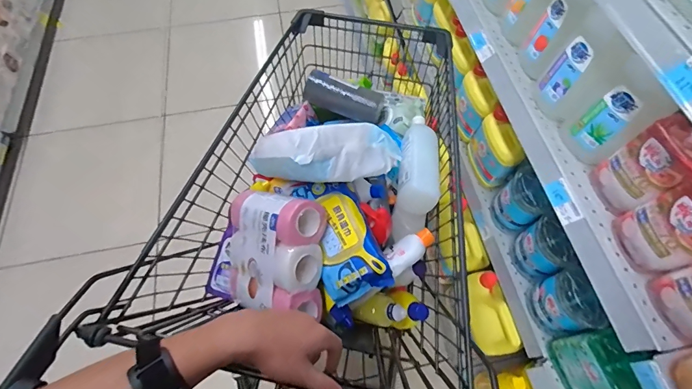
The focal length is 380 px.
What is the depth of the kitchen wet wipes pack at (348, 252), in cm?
65.3
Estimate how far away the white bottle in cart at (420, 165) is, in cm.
81.8
